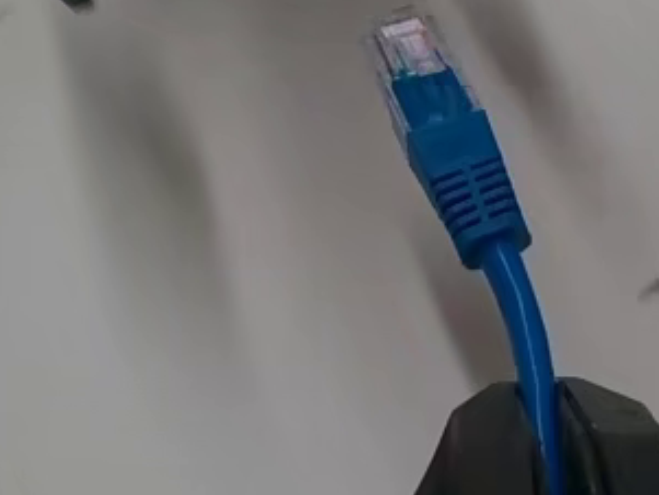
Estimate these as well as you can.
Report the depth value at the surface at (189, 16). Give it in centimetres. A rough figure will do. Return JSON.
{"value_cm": 20}
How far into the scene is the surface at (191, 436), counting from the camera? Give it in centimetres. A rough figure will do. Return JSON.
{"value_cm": 15}
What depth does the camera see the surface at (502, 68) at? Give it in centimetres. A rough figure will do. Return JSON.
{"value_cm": 20}
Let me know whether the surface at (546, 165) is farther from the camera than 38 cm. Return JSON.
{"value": false}
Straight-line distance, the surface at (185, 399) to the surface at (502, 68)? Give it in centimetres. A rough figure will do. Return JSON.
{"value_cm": 10}
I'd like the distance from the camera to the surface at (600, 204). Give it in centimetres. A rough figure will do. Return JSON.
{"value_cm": 17}
